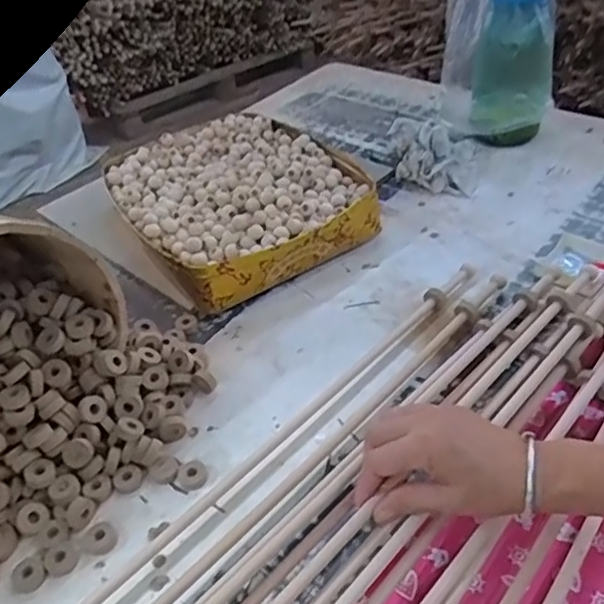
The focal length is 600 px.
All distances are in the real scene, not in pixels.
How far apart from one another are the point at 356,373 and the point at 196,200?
1.075ft

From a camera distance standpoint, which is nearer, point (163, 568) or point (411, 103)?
point (163, 568)

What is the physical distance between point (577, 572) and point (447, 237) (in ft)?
1.442

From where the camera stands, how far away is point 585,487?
0.383 meters

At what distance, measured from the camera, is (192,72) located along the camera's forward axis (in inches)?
103.96

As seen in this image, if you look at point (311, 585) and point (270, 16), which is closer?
point (311, 585)

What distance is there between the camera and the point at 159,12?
2362 millimetres

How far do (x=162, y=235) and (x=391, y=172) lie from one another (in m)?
0.363

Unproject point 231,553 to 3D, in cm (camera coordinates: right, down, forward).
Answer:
(-5.6, 20.1, 48.3)

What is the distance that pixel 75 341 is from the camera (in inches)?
22.60

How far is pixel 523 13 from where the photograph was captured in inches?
32.82

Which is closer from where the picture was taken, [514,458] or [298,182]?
[514,458]

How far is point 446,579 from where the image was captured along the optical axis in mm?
428

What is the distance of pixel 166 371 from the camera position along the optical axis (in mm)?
611

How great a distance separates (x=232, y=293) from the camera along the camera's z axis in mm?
689

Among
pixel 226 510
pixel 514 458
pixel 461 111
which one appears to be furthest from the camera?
pixel 461 111

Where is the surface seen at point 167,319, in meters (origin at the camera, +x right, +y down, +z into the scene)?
(-0.163, 0.021, 0.736)

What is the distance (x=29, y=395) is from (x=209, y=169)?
1.423ft

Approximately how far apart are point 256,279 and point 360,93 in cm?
61.9

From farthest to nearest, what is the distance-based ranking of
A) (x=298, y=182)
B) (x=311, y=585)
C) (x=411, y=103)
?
(x=411, y=103), (x=298, y=182), (x=311, y=585)

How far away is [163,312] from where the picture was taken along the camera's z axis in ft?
2.432

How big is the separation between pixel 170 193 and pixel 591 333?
0.537m

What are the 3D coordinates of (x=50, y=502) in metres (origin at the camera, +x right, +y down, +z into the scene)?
(-0.219, 0.175, 0.526)
